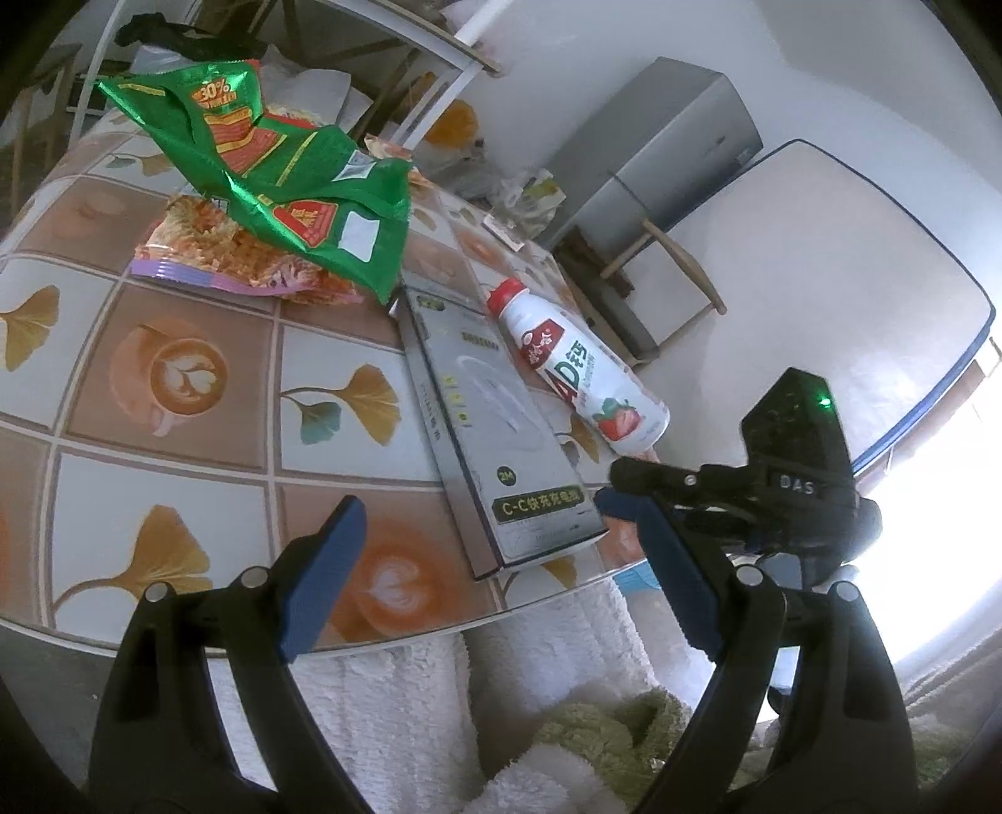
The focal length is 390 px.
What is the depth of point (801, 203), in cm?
127.7
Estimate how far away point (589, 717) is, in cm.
17.5
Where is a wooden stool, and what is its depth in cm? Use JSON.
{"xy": [690, 266], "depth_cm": 120.6}
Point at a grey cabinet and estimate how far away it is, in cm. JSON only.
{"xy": [658, 149], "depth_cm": 153.1}
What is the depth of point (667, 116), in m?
1.416
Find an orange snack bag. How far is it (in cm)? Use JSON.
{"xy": [238, 263], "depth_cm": 15.2}
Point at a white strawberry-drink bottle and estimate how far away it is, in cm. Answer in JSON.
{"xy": [578, 370], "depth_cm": 32.4}
